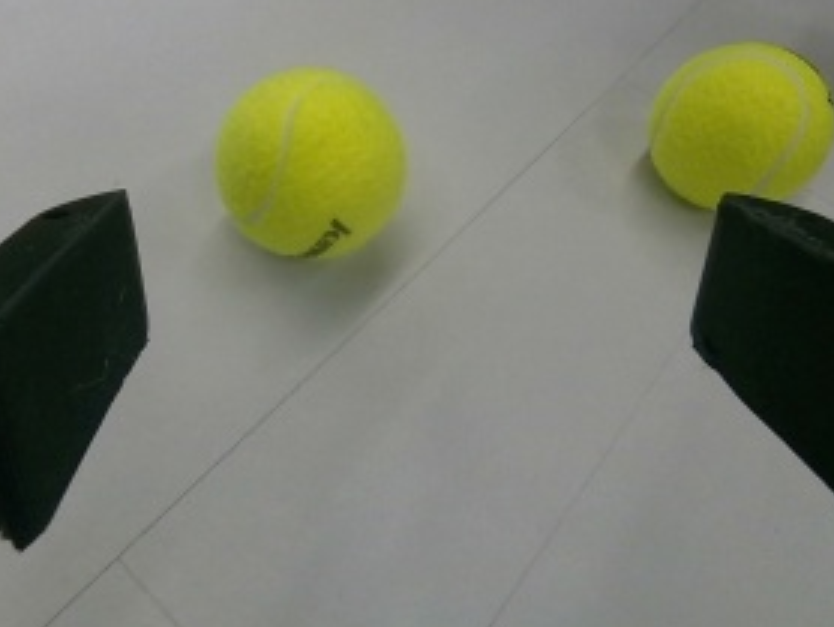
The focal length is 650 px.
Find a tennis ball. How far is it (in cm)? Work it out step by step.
Pixel: (310, 154)
Edge pixels: (217, 163), (403, 163)
Apparent size = 403 - 217 = 186 px
Physical size ≈ 6.1 cm
Depth = focal length × physical size / apparent size = 650 × 6.1 / 186 = 21.3 cm
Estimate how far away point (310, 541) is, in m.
0.194
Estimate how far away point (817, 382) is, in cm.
7.5
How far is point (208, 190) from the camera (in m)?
0.262
